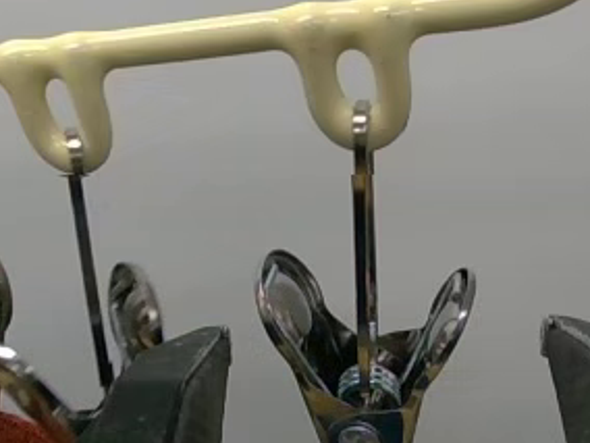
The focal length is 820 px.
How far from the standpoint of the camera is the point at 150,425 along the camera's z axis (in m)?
0.075

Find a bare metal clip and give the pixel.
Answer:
(362, 429)

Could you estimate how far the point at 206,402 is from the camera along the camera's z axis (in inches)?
3.50

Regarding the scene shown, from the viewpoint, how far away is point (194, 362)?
0.087 meters

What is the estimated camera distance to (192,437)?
8.0cm

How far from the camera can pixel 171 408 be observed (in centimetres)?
7.7
